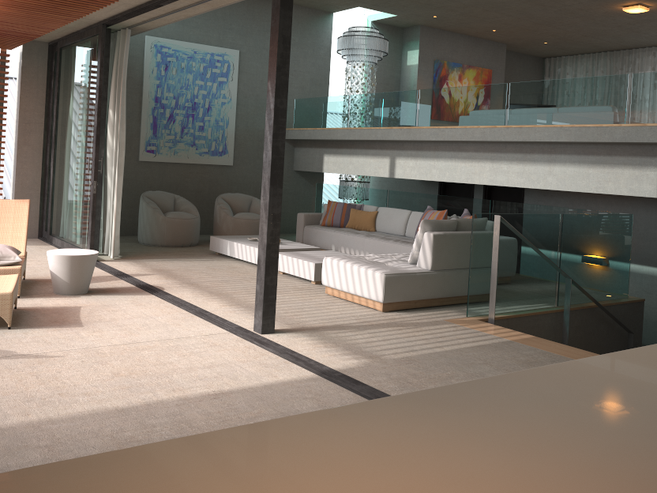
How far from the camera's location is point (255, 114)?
1248 centimetres

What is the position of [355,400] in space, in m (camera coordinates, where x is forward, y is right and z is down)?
(4.25, 0.16, 0.90)

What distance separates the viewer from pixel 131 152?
36.9ft

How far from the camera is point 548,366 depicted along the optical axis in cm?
175

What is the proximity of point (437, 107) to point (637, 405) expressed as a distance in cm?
876

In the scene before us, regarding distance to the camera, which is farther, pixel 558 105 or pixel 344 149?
pixel 344 149

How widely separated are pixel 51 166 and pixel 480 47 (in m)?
9.39

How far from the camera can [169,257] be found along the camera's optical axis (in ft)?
30.7

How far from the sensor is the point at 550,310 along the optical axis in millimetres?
7219

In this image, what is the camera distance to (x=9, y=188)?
13.3 meters

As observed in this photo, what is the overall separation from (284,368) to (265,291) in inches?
35.6

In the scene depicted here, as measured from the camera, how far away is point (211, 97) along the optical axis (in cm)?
1190

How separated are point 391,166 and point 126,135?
14.1ft

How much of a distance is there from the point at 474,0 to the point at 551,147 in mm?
4318

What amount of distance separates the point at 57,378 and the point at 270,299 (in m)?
1.77

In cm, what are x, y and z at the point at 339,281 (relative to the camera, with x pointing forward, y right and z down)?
(709, 11, 35)

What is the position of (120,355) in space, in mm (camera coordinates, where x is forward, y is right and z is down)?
(4870, -1418, 733)

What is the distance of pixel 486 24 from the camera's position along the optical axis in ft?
44.2

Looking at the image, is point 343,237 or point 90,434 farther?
point 343,237

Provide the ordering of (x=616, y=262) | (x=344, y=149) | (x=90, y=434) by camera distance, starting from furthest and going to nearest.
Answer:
1. (x=344, y=149)
2. (x=616, y=262)
3. (x=90, y=434)

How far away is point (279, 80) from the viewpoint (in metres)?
5.35

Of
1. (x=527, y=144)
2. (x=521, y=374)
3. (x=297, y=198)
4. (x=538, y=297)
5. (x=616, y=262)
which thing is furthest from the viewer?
(x=297, y=198)

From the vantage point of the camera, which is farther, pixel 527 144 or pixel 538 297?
pixel 527 144
